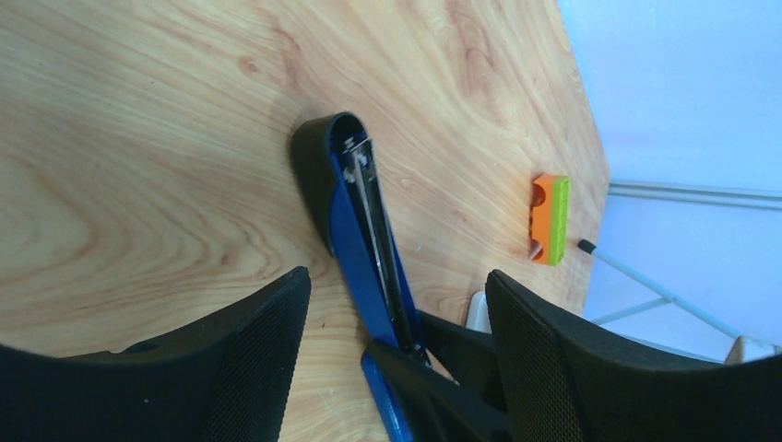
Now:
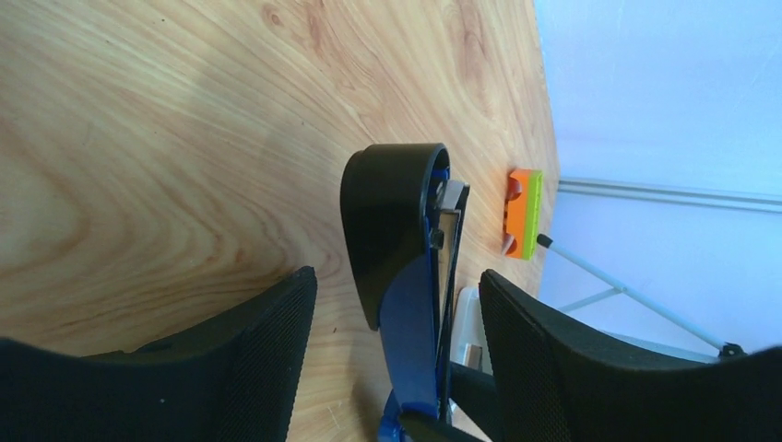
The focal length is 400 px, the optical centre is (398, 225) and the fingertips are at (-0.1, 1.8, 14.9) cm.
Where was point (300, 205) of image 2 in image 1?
[281, 217]
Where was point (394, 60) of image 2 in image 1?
[379, 85]
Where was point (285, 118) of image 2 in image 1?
[264, 146]
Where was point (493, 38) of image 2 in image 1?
[504, 50]
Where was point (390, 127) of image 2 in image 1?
[378, 145]
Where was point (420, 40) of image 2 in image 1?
[410, 63]
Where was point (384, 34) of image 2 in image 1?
[367, 64]
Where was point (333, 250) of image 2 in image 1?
[318, 255]
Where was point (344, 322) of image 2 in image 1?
[333, 319]
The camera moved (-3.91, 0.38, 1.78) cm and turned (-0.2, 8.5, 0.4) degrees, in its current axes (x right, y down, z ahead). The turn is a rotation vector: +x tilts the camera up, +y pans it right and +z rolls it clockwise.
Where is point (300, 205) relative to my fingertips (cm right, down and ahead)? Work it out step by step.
In image 1: (281, 217)
Lens distortion: small
With the camera's turn undone = (281, 217) rotated by (0.2, -8.5, -0.4) degrees = (213, 216)
Shift in x = 213 − 300 = -87 px
Pixels from centre = 213 − 398 = -185 px
Depth = (focal length × move right − pixels from centre × move ahead) ÷ shift = (400 × (-3.91) − (-185) × 1.78) ÷ (-87) = (-1564 − (-329.3)) ÷ (-87) = -1234.7 ÷ (-87) = 14.2 cm
Right of the camera = (x − centre x) × depth ÷ focal length = (300 − 398) × 14.2 ÷ 400 = -3.5 cm
Down from the camera = (y − centre y) × depth ÷ focal length = (205 − 225) × 14.2 ÷ 400 = -0.7 cm
Offset = (right, down, depth) − fingertips = (-3.5, -0.7, 14.2) − (-0.1, 1.8, 14.9) = (-3.4, -2.5, -0.7) cm
If I closed now, would that point be between the fingertips? no
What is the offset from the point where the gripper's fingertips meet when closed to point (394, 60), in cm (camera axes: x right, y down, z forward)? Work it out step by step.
In image 1: (379, 85)
Lens distortion: small
With the camera's turn undone = (379, 85) rotated by (0.2, -8.5, -0.4) degrees = (318, 81)
Shift in x = 318 − 394 = -76 px
Pixels from centre = 318 − 398 = -80 px
Depth = (focal length × move right − pixels from centre × move ahead) ÷ shift = (400 × (-3.91) − (-80) × 1.78) ÷ (-76) = (-1564 − (-142.4)) ÷ (-76) = -1421.6 ÷ (-76) = 18.7 cm
Right of the camera = (x − centre x) × depth ÷ focal length = (394 − 398) × 18.7 ÷ 400 = -0.2 cm
Down from the camera = (y − centre y) × depth ÷ focal length = (60 − 225) × 18.7 ÷ 400 = -7.7 cm
Offset = (right, down, depth) − fingertips = (-0.2, -7.7, 18.7) − (-0.1, 1.8, 14.9) = (-0.1, -9.5, 3.8) cm
If I closed now, would that point be between the fingertips? no
